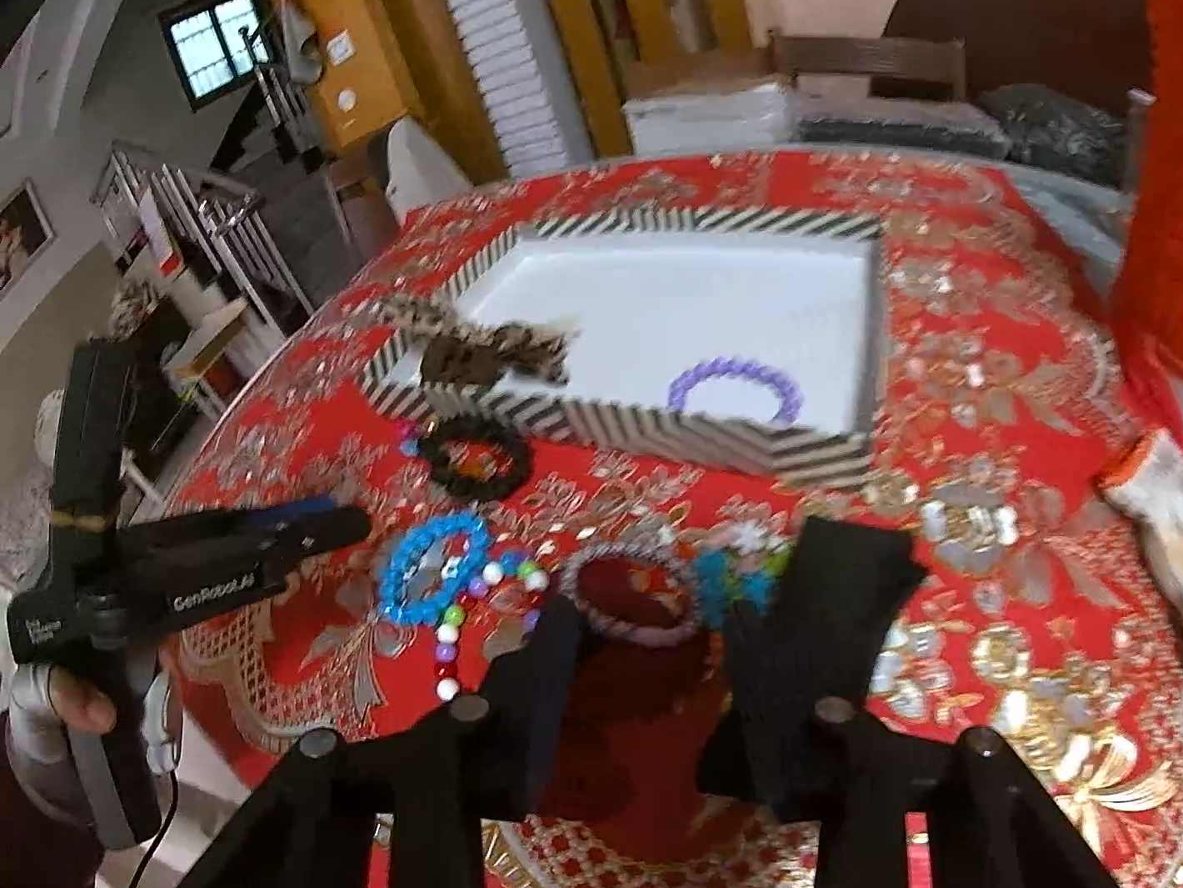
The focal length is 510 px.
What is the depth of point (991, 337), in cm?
26.1
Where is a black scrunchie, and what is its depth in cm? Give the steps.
Location: (465, 427)
Opposite edges: (432, 478), (521, 437)
Size in the image = sqrt((521 - 432)^2 + (478 - 437)^2) = 98 px
True size: about 5.3 cm
Distance = focal length * true size / size in the image = 510 * 5.3 / 98 = 27.6 cm
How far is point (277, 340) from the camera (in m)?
2.036
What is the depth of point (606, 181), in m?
0.576
